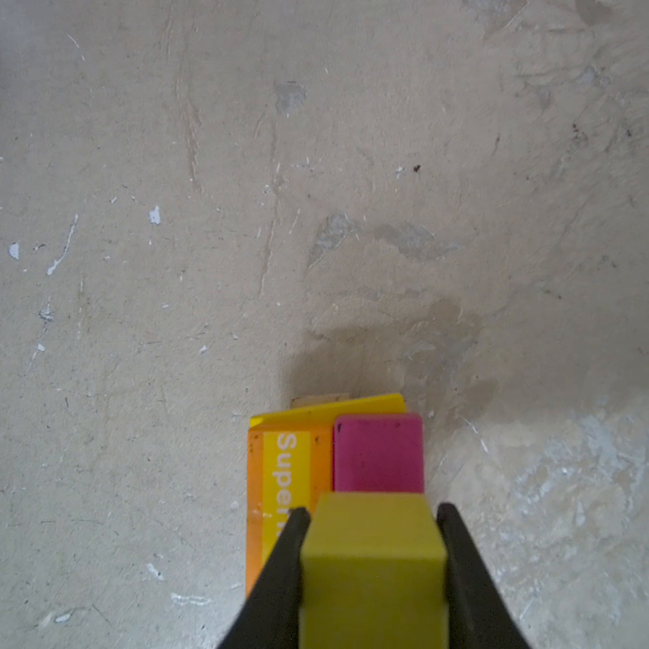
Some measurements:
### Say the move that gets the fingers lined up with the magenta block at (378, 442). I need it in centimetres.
right 0.6 centimetres / up 0.3 centimetres

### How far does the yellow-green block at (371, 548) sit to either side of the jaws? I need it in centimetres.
right 0.2 centimetres

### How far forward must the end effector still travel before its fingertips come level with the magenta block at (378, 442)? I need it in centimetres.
2.6 centimetres

